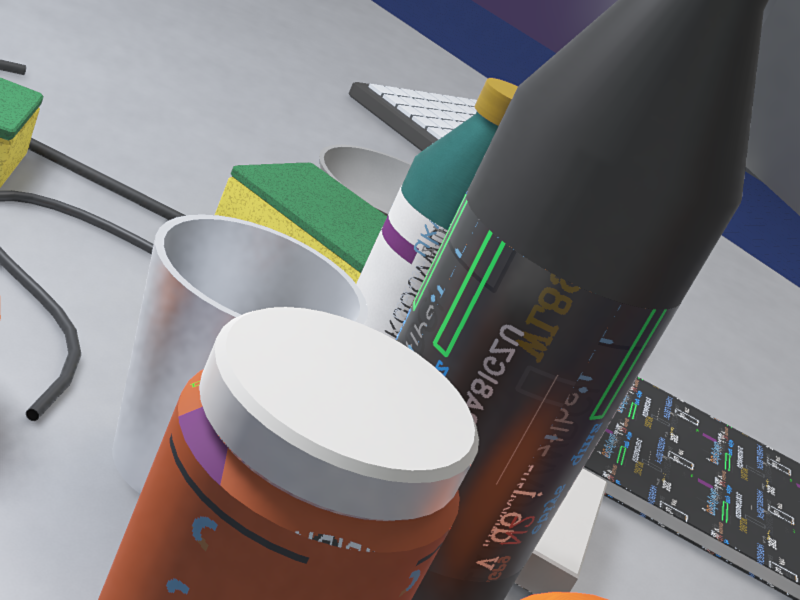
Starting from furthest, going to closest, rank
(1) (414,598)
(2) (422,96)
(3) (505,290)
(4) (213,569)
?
1. (2) (422,96)
2. (1) (414,598)
3. (3) (505,290)
4. (4) (213,569)

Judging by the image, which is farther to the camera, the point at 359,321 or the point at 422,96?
the point at 422,96

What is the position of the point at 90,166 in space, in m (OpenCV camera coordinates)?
(-0.171, -0.074, 0.632)

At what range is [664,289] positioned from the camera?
33.6cm

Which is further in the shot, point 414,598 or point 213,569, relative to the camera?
point 414,598

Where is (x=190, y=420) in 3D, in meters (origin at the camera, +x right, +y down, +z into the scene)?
(-0.049, 0.028, 0.269)

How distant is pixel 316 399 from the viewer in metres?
0.264

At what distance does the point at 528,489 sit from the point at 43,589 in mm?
154

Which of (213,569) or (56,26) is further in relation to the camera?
(56,26)

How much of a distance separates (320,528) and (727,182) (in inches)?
6.21

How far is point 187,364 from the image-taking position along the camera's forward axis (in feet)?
1.240

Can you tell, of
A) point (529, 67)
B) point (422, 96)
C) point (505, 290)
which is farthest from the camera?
point (529, 67)

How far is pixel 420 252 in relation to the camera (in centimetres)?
51.2

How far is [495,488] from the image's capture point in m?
0.359

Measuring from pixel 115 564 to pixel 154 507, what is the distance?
1.20 inches

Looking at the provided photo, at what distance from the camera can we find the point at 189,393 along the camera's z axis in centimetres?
27.9

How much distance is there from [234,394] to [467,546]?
14.1cm

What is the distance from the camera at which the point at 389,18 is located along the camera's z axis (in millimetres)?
1306

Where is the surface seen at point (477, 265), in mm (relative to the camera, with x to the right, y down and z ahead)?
(23, -10, 343)

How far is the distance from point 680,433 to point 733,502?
5.7 cm

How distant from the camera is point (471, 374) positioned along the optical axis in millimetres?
348

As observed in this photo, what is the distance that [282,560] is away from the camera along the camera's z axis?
25.5 cm

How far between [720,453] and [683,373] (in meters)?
0.112
